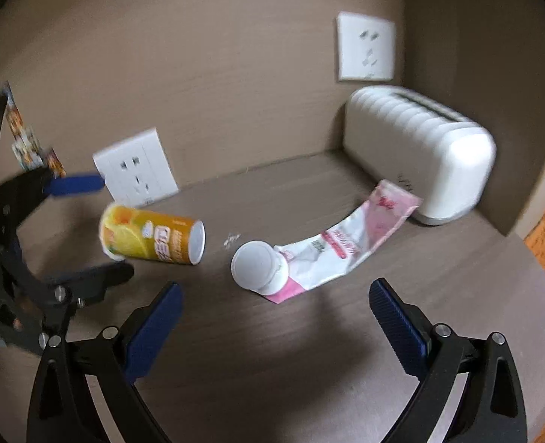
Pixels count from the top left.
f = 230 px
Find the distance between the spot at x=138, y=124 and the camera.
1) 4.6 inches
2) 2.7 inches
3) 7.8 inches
3
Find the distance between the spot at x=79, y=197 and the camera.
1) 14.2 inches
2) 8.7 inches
2
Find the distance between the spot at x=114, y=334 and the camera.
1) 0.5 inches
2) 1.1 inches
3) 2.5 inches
3
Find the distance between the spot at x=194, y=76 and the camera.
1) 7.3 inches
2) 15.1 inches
1
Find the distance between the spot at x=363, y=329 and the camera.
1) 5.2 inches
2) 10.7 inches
1
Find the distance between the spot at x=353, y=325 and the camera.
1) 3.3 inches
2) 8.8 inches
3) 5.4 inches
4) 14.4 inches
3
